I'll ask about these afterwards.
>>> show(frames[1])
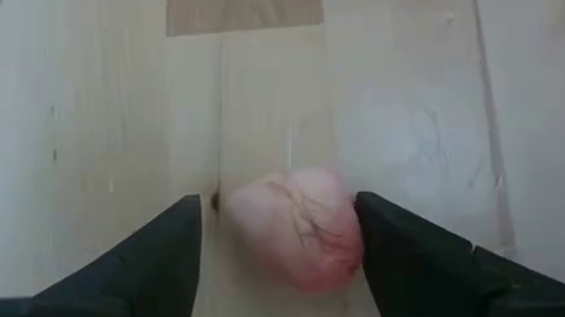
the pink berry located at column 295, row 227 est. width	1 inch
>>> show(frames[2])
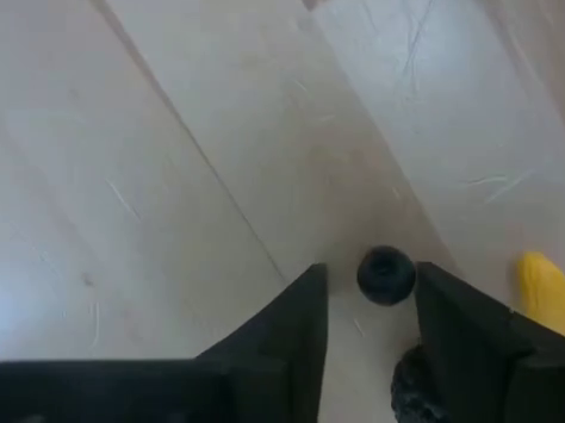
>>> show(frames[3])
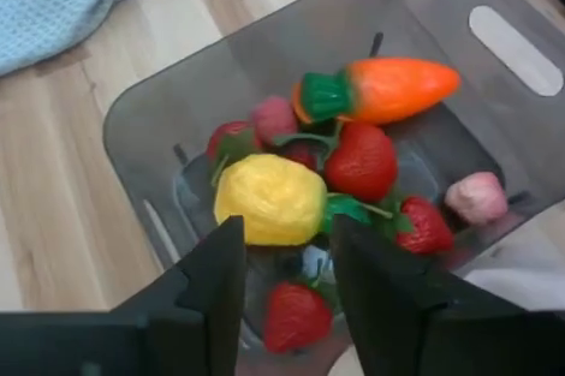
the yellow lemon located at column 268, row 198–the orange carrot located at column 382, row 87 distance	4 inches
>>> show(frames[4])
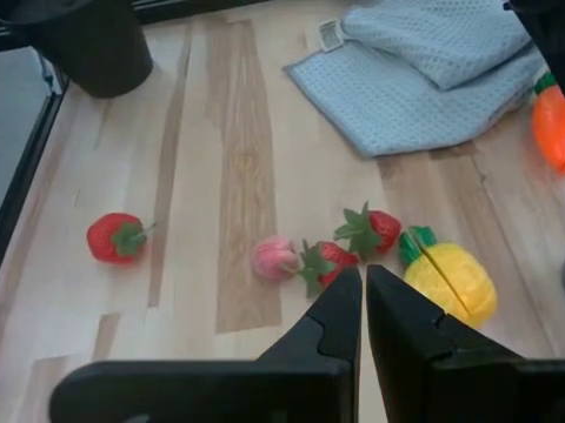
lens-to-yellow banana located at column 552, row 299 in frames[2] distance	4 inches
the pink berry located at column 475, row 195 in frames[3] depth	8 inches
